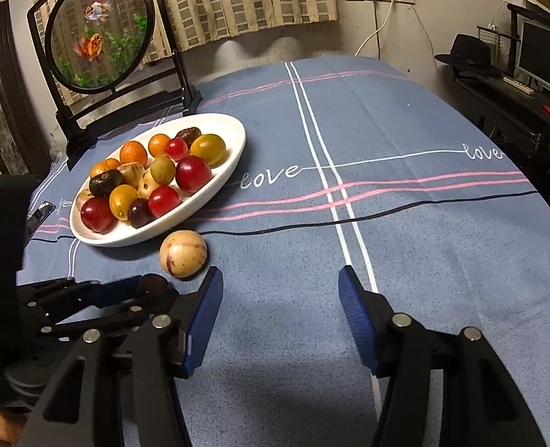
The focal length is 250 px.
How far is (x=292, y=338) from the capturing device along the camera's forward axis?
0.147m

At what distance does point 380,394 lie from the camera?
0.110 m

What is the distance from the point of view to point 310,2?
2.209 ft

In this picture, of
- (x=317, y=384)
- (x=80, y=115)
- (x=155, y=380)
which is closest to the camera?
(x=155, y=380)

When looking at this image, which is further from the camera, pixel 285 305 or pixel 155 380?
pixel 285 305

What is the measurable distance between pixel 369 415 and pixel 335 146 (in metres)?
0.249

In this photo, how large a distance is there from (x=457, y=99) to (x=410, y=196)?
4.342 feet

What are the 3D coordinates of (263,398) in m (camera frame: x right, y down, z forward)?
(-0.008, 0.103, 0.124)

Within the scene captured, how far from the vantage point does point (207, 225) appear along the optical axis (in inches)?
8.99

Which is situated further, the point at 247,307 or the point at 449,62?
the point at 449,62

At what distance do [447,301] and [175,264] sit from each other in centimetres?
19.6

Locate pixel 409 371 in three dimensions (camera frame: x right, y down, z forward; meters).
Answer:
(0.036, 0.041, 0.054)

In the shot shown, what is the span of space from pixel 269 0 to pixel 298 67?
1.905 ft

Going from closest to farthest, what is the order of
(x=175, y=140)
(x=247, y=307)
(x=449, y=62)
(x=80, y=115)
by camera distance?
(x=247, y=307) < (x=175, y=140) < (x=80, y=115) < (x=449, y=62)

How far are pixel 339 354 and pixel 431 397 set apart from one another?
0.065 metres

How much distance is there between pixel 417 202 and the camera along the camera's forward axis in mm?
182

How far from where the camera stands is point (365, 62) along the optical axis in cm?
47.1

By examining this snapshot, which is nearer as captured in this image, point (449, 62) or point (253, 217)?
point (253, 217)

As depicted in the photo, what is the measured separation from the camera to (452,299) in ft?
0.437

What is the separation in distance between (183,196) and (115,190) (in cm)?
8.1

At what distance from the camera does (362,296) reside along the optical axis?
9.4 centimetres

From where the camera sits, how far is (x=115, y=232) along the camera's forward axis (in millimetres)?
244

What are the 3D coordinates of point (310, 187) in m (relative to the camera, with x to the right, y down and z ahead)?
(0.032, -0.033, 0.228)
